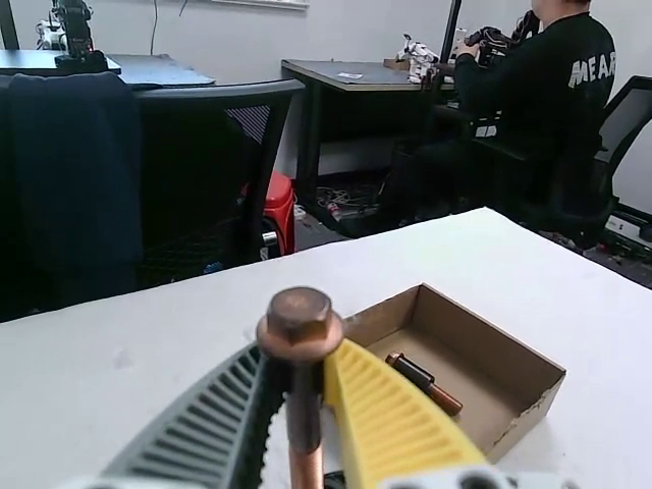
The distance of the box at pixel (509,406) from the spot at pixel (85,410) is about 0.41 metres.
Of the spot at pixel (603,324) and the box at pixel (509,406), the camera is farther from the spot at pixel (603,324).
Comparing the spot at pixel (639,436) and the spot at pixel (226,435), the smaller distance from the camera belongs to the spot at pixel (226,435).
Measured in 3D, the distance from the spot at pixel (603,324) to the spot at pixel (546,452) is 0.26 metres.
Of the pair the spot at pixel (85,410) and the spot at pixel (270,40), the one farther out is the spot at pixel (270,40).
